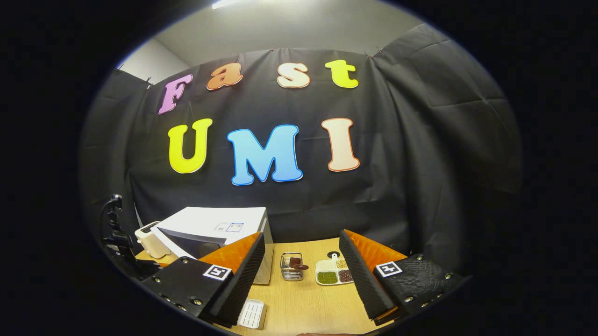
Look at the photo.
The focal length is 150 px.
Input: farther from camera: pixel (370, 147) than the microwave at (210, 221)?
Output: Yes.
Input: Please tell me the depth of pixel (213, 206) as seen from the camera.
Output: 66.5cm.
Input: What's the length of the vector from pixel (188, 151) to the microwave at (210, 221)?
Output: 46.4cm.
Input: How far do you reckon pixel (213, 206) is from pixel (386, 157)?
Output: 96.9cm.
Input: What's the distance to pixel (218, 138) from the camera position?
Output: 66.3cm.
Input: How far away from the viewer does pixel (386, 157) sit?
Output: 71.2cm.
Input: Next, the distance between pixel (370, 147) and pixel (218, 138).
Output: 80.0cm.
